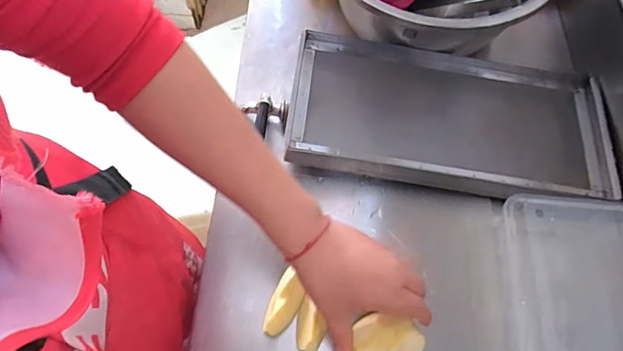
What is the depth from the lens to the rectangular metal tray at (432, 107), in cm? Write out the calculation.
Edges: (289, 102), (614, 153)
Actual span across the line of sight: about 36.1 cm
Span in pixels = sqrt((614 - 289)^2 + (153 - 102)^2) = 329 px
Focal length: about 450 px
Distance = focal length * actual span / span in pixels = 450 * 36.1 / 329 = 49.4 cm
